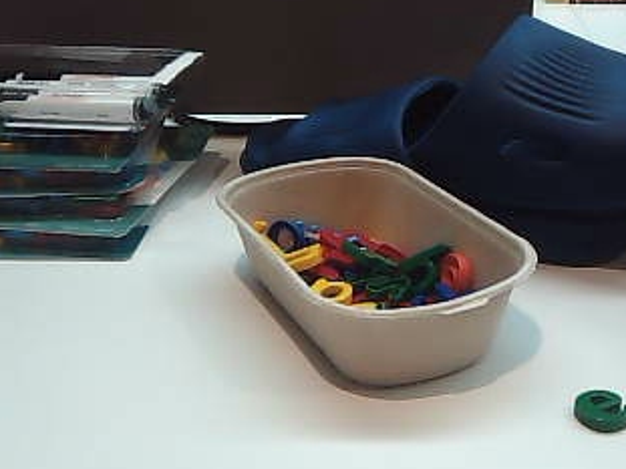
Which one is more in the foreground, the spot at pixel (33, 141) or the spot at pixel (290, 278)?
spot at pixel (290, 278)
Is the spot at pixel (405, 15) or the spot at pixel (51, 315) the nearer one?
spot at pixel (51, 315)
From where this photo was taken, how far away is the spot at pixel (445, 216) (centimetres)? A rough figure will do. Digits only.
48
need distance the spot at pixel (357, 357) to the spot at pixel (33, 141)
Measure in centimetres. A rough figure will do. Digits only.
30
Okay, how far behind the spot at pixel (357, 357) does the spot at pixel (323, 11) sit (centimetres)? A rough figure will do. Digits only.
29
